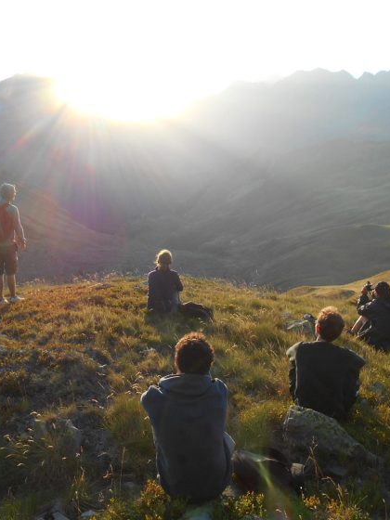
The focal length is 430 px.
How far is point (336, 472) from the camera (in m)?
4.918
